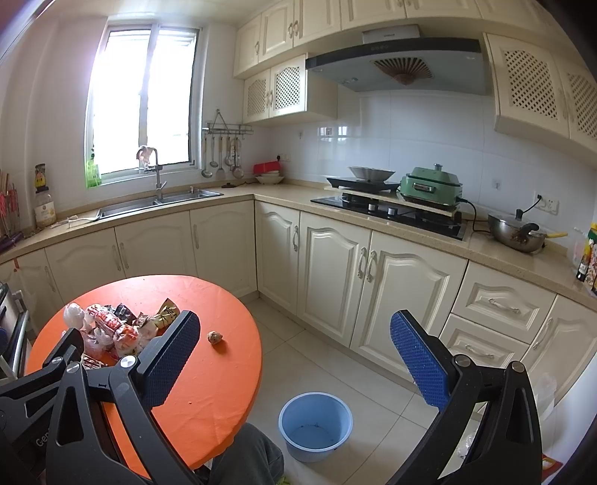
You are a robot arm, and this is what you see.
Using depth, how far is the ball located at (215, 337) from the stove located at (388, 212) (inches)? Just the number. 32.5
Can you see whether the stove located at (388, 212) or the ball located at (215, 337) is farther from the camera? stove
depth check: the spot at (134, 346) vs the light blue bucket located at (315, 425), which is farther light blue bucket located at (315, 425)
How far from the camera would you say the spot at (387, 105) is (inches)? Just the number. 43.1
